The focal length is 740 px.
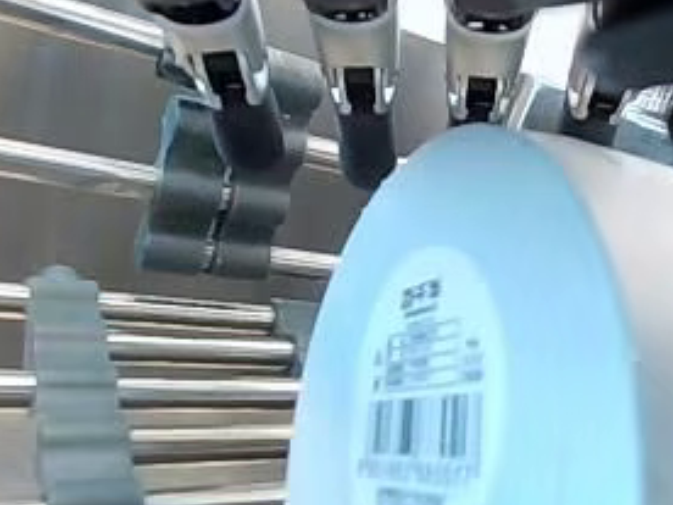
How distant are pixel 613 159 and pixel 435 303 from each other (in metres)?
0.030

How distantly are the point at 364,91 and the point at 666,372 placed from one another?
9.7 centimetres

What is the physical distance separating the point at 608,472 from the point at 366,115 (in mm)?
105

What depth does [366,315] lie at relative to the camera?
0.374 ft

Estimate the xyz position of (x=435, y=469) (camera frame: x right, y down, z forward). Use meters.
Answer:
(0.012, 0.026, 0.092)

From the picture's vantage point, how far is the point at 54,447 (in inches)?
6.85

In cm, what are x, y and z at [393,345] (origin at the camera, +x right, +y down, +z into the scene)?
(0.8, 1.3, 10.6)

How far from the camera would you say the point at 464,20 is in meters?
0.127

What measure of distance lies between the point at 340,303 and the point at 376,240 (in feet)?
0.044

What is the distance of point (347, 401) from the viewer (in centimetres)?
11.5

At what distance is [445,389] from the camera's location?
9.2 centimetres

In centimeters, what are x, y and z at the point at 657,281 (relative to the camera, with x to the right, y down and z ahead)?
(3.2, 0.3, 7.1)

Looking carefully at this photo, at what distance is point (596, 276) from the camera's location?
0.235 ft

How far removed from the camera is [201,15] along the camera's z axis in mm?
114

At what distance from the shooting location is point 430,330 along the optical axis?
0.098 meters

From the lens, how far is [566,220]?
0.254ft
